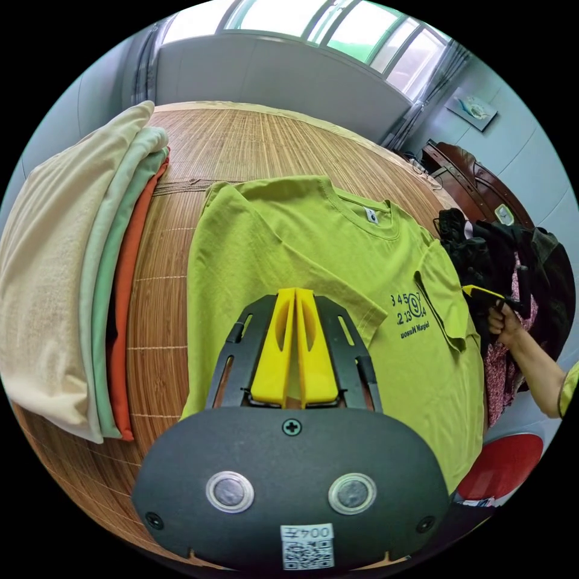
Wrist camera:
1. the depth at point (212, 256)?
14.7 centimeters
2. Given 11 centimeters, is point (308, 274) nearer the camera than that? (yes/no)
No
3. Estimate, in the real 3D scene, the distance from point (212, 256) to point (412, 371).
29.1 centimeters
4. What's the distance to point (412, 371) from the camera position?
19.3 centimeters
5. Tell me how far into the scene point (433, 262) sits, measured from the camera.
32.3 centimeters
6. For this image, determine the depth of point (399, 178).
56.9 centimeters
